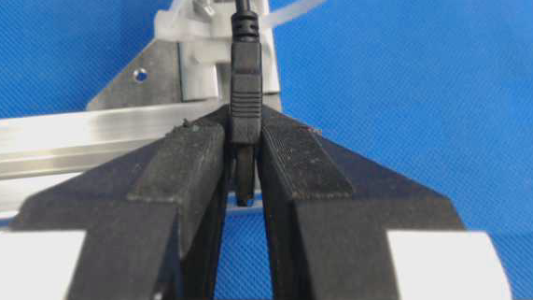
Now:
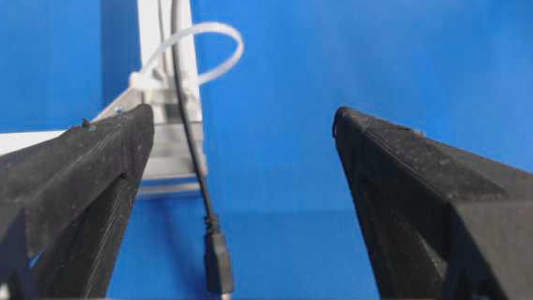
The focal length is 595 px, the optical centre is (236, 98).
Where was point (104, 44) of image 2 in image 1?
out of view
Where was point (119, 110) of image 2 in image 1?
[138, 76]
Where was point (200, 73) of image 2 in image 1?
[274, 7]
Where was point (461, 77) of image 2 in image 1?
out of view
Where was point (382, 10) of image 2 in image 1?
out of view
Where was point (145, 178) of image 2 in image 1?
hidden
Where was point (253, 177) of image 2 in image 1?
hidden
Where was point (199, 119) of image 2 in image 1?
[275, 87]
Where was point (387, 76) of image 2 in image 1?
out of view
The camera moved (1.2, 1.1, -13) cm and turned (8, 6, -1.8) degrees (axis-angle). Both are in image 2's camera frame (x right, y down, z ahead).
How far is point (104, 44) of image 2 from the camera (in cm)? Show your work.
Same point in image 1: out of view, so can't triangulate
Estimated depth ≈ 35.1 cm
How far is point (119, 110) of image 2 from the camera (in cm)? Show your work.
Same point in image 1: (138, 76)
Lens distortion: small
Without the rotation = (138, 76) rotated by (-8, -6, 1.8) degrees = (71, 156)
Parallax in x = 71 − 119 = -48 px
Pixels from centre = 71 − 236 = -165 px
Depth = (focal length × move right − pixels from centre × move ahead) / parallax = (595 × 1.2 − (-165) × (-13)) / (-48) = (714 − 2145) / (-48) = -1431 / (-48) = 29.8 cm
